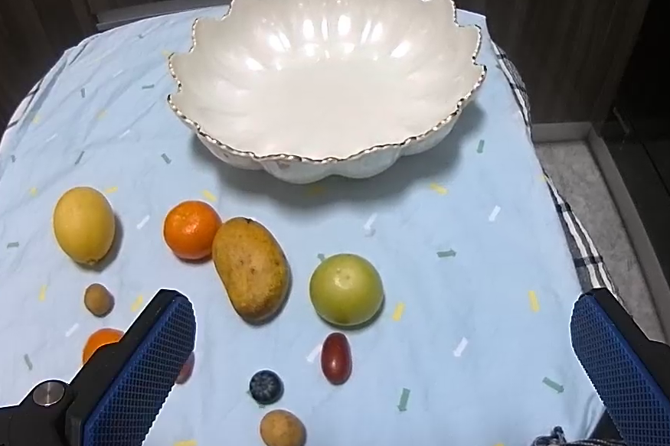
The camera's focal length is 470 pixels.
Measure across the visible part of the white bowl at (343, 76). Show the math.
Real size ≈ 26.8 cm
Edge pixels: (177, 89), (477, 62)
Size in pixels = √((477 - 177)² + (89 - 62)²) = 301 px
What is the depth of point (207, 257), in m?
0.336
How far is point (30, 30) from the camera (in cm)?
67.8
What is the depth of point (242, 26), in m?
0.471
